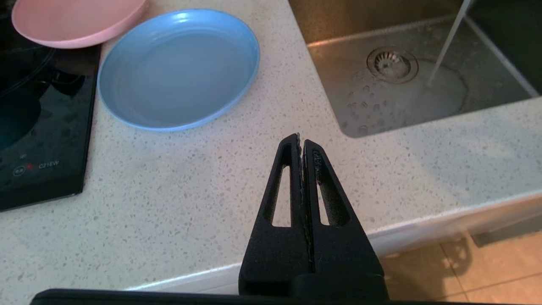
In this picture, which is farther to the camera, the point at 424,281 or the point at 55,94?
the point at 424,281

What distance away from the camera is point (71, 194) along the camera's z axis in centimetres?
28.8

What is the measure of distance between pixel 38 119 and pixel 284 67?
31.6 centimetres

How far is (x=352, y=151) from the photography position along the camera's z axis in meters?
0.293

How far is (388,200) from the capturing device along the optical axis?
0.265 metres

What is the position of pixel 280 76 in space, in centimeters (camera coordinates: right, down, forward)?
(1.1, -10.2, 35.1)

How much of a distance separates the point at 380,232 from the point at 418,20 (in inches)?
25.21

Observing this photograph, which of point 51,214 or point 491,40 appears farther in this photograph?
point 491,40

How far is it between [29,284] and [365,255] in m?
0.320

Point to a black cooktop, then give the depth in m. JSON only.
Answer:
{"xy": [38, 140], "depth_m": 0.325}

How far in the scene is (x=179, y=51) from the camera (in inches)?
15.50

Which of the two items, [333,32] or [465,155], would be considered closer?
[465,155]

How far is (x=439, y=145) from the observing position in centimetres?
28.6

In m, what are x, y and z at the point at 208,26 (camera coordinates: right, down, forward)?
(-0.091, -0.188, 0.397)

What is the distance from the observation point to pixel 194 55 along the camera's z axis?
38.7 centimetres

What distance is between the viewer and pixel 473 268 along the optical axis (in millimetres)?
871

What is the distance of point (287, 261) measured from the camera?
75 mm

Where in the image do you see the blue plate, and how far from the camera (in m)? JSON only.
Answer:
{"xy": [177, 68], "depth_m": 0.381}

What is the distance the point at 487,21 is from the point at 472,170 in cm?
58.0
